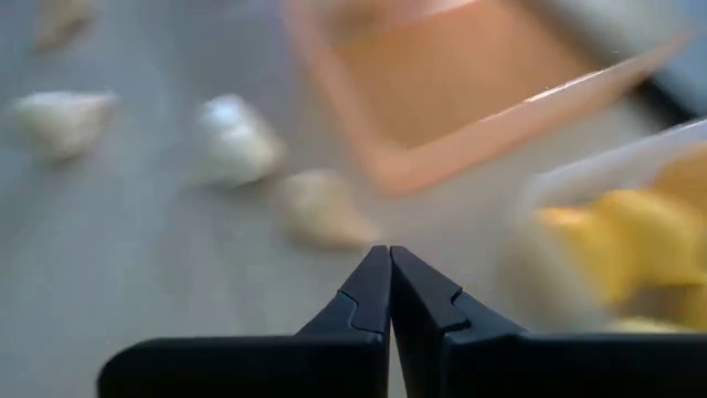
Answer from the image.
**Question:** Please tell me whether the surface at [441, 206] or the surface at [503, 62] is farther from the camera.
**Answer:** the surface at [503, 62]

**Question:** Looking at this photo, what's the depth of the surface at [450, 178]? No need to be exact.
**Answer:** 270 mm

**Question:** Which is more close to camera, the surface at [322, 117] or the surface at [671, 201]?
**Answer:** the surface at [671, 201]

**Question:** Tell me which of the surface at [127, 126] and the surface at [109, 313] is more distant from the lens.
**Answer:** the surface at [127, 126]

